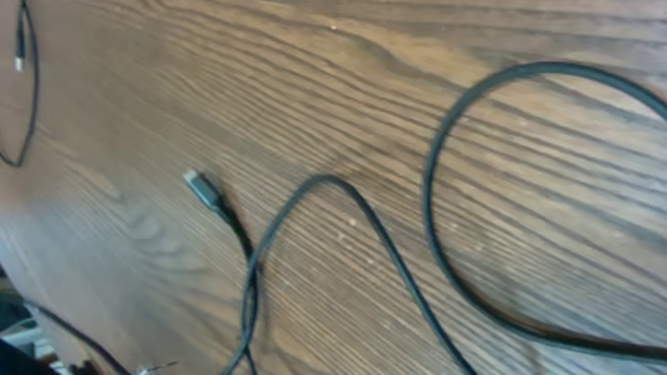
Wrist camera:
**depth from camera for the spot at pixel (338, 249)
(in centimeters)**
25.2 centimeters

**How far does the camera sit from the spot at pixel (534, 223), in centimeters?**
18.1 centimeters

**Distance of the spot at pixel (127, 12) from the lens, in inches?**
15.3 inches

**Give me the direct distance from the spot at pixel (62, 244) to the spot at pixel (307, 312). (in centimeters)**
38.7 centimeters

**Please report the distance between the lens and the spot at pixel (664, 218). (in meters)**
0.153 meters

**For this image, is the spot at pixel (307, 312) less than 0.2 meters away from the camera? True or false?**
False

